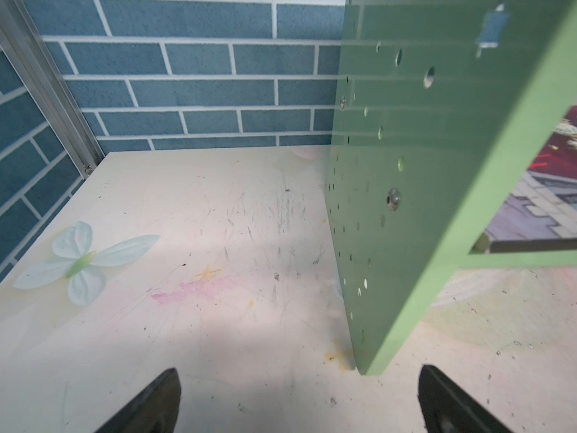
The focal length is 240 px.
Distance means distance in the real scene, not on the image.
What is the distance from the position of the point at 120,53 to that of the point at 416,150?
426 millimetres

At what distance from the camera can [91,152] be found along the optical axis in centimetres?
41.2

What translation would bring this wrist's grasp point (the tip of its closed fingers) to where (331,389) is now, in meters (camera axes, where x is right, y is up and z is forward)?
(0.027, -0.053, 0.068)

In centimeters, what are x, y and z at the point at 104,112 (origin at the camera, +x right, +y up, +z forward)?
(-28.4, 14.8, 40.4)

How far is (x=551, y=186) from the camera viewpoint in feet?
0.312

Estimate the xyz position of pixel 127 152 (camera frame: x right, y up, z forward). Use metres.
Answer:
(-0.256, 0.093, 0.407)

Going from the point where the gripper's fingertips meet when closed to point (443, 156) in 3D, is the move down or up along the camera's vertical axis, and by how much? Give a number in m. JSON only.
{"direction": "up", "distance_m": 0.076}

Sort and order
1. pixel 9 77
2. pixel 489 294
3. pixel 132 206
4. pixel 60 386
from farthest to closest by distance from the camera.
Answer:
pixel 9 77 > pixel 132 206 > pixel 489 294 > pixel 60 386

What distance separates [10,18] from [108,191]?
21.5cm

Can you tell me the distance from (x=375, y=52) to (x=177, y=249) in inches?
9.13

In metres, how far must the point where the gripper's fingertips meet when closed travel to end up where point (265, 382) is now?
0.090

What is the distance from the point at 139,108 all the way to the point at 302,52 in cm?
26.3

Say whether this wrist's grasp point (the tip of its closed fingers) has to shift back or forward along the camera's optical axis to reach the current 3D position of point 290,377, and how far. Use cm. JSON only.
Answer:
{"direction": "forward", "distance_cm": 7.4}

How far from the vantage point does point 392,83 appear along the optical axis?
0.371 feet

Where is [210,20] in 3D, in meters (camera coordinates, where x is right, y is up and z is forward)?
(-0.102, 0.239, 0.347)

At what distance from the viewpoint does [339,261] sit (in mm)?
224

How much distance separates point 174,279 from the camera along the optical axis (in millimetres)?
228

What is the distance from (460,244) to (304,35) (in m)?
0.380

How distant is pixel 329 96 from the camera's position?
0.416m

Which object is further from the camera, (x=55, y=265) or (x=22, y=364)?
(x=55, y=265)

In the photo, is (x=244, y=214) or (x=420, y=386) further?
(x=244, y=214)

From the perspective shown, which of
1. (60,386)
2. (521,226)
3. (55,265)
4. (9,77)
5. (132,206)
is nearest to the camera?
(521,226)

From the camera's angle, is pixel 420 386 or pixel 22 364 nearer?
pixel 420 386

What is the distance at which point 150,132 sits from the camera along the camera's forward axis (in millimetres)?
428

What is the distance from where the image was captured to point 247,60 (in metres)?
0.377

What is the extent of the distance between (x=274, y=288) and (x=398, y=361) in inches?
4.44

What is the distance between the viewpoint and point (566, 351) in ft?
0.571
